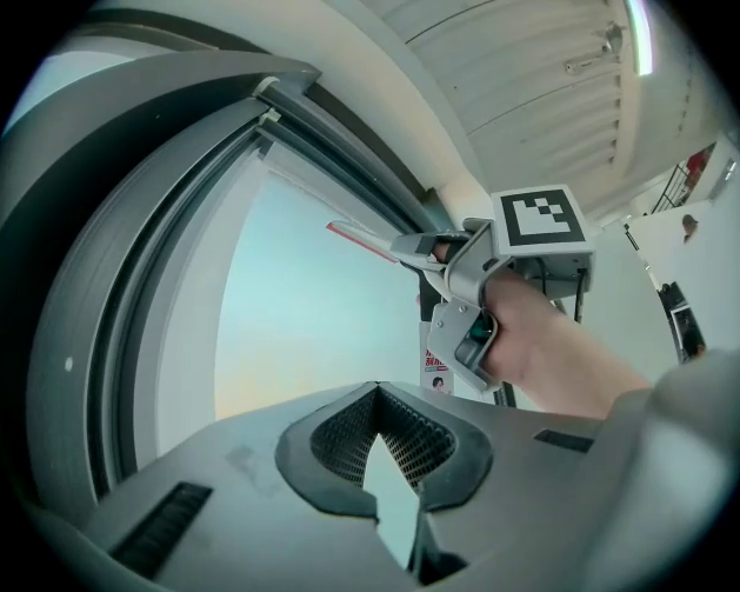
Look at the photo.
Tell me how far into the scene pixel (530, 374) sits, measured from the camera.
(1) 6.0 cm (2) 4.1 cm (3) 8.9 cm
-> 3
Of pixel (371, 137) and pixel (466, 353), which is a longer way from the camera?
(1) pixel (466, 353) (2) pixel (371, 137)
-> 2
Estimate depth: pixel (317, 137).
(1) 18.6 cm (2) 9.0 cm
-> 1
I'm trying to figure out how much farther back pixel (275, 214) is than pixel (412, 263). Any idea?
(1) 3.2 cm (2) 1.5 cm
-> 1
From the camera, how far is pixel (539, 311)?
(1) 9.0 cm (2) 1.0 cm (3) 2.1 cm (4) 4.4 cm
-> 1
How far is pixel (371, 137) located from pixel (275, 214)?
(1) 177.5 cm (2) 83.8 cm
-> 2
